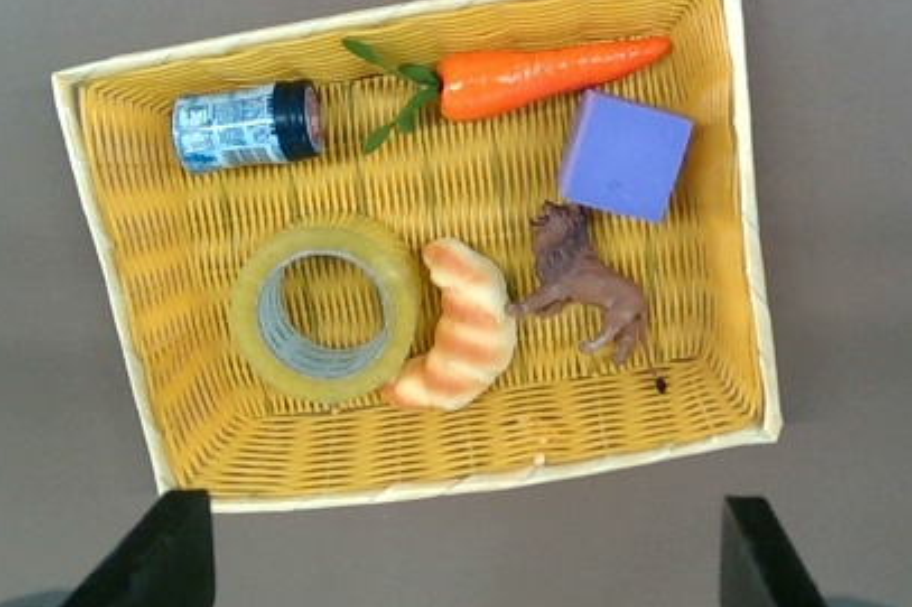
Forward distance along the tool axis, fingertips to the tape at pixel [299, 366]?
approximately 36.4 centimeters
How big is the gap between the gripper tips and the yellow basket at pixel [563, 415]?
approximately 39.8 centimeters
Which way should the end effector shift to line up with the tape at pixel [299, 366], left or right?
left
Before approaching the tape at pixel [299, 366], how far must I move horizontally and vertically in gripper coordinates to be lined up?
left: 12.9 centimeters / down: 8.5 centimeters
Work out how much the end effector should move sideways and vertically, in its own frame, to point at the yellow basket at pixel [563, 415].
right: 3.4 centimeters / down: 12.2 centimeters
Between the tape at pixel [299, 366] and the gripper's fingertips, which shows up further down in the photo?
the gripper's fingertips
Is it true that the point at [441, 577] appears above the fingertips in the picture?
no
